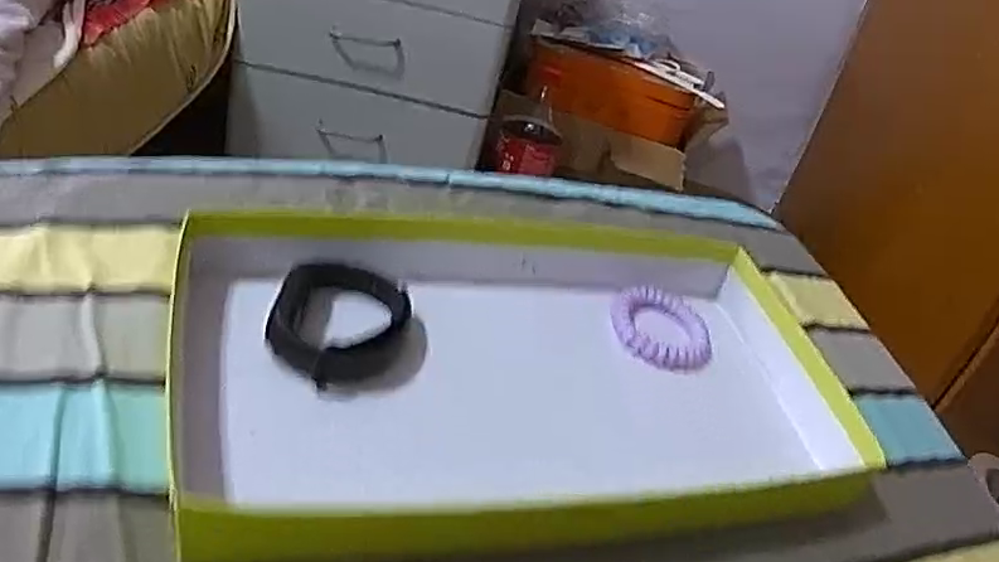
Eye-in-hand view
Query: If you read the photo like a line of English text, does the black wristband come after or before the middle?
Result: Before.
Query: If someone looks at a mirrored copy of this photo, which side, left or right, should they search for the black wristband?
Result: Right.
